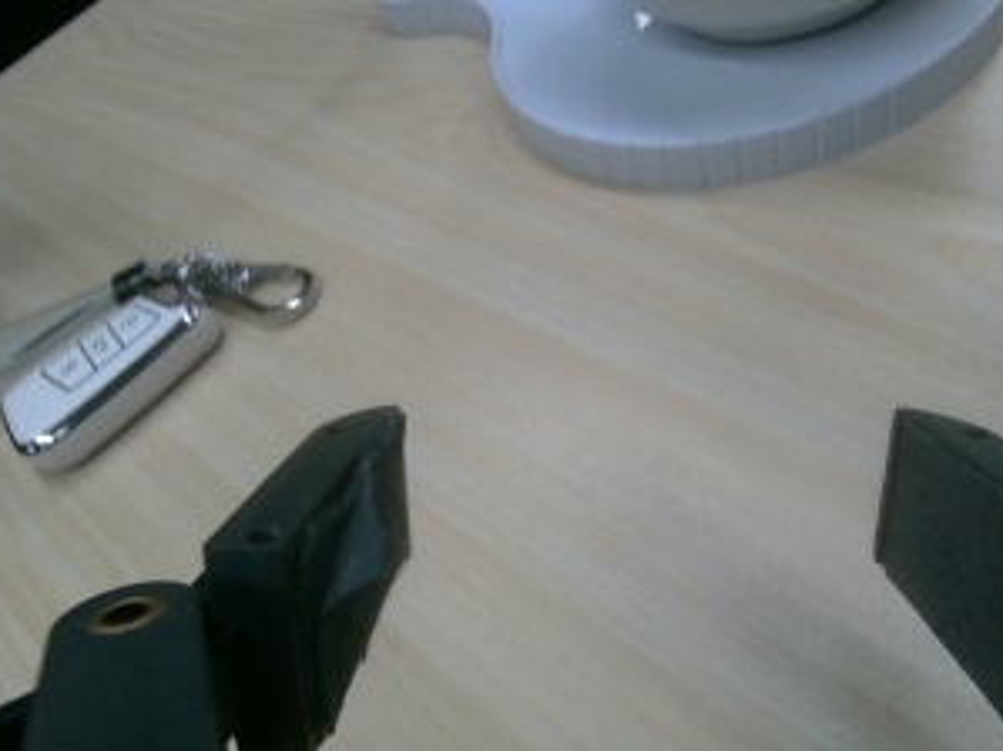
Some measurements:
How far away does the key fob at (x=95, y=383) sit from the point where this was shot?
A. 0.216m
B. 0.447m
A. 0.216m
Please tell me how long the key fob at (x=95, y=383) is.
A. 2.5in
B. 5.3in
A. 2.5in
